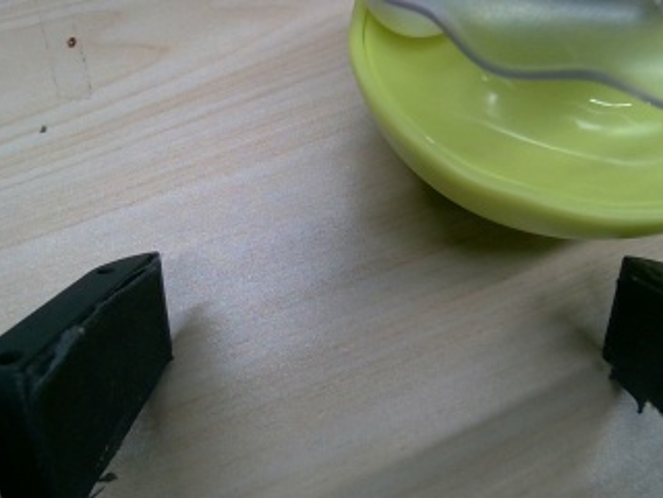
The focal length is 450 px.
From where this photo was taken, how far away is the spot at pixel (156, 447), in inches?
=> Estimated at 3.6 in.
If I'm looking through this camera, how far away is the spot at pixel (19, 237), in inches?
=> Around 4.4 in.
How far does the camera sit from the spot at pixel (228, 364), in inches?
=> 3.8 in from the camera.
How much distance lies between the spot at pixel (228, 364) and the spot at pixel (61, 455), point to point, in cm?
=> Close to 4.0 cm.
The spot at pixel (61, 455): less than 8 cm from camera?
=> Yes
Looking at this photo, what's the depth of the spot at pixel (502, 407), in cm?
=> Looks like 9.2 cm.
